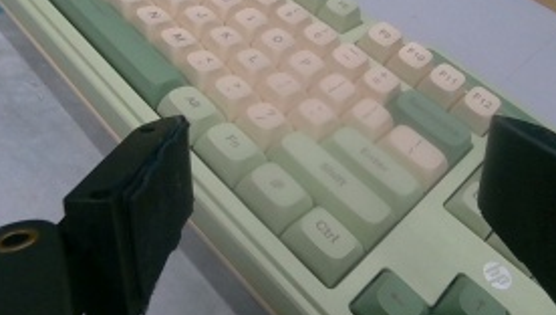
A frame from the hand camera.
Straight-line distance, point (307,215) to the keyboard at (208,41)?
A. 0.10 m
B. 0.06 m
A.
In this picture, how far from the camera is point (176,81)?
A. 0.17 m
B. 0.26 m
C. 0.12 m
A.
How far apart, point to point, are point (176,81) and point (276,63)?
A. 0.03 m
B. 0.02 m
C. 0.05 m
C.
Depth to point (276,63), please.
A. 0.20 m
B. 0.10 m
A.
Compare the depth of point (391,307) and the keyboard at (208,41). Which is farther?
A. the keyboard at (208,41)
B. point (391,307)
A.
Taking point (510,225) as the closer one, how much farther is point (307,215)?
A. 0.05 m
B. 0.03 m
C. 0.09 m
A.
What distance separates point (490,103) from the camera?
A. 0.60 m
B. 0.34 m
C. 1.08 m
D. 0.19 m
D.
